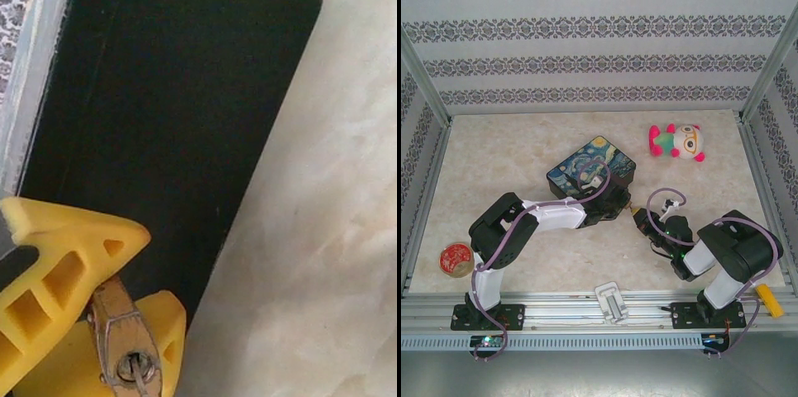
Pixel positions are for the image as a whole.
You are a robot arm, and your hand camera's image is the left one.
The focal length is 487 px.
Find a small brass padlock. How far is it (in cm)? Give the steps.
Location: (123, 344)
Endpoints: (98, 354), (153, 340)
Size in pixels = √((153 − 98)² + (354 − 340)²) = 57 px
Actual size ≈ 1.3 cm
Depth = focal length × actual size ÷ size in pixels = 487 × 1.3 ÷ 57 = 11.1 cm
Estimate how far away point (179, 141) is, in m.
0.177
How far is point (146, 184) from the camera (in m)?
0.180
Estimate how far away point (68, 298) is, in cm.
11.4
